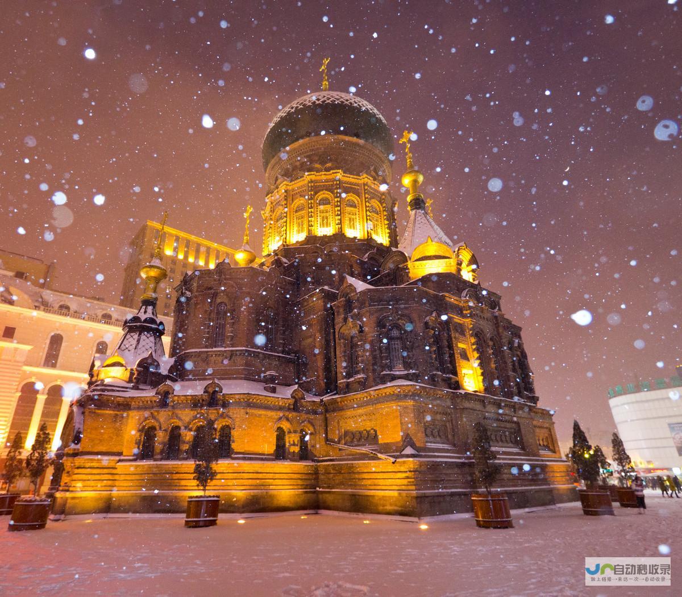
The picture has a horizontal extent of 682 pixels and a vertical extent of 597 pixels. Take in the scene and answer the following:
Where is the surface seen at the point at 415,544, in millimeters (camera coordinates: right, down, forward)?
(1860, 6173, 10406)

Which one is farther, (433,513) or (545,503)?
(545,503)

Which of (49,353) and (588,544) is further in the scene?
(49,353)

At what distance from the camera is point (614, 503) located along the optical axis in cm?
2091

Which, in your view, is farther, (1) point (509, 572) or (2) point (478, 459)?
(2) point (478, 459)

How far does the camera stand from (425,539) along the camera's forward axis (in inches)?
442

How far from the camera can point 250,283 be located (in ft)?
83.5

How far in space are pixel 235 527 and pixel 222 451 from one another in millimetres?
6156

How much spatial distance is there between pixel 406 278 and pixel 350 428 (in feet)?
31.8

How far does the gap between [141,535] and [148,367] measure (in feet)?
41.0

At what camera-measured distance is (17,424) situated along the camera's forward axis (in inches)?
1345

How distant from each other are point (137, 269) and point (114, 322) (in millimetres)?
30096

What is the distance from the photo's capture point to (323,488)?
20844 mm

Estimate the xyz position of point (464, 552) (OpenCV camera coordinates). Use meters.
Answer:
(2.70, 5.57, 9.10)

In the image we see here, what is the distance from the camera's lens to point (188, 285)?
88.6ft

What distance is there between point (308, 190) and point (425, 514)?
2283 centimetres

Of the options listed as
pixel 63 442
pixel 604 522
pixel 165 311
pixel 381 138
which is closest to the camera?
pixel 604 522

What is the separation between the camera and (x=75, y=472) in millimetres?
19234

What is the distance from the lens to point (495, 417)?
2247cm

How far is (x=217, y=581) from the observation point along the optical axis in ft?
22.4

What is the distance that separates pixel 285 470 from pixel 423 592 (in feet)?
50.2

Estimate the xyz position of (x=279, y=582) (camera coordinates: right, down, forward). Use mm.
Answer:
(-996, 4631, 6762)

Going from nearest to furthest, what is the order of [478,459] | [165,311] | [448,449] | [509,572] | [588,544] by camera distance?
[509,572]
[588,544]
[478,459]
[448,449]
[165,311]
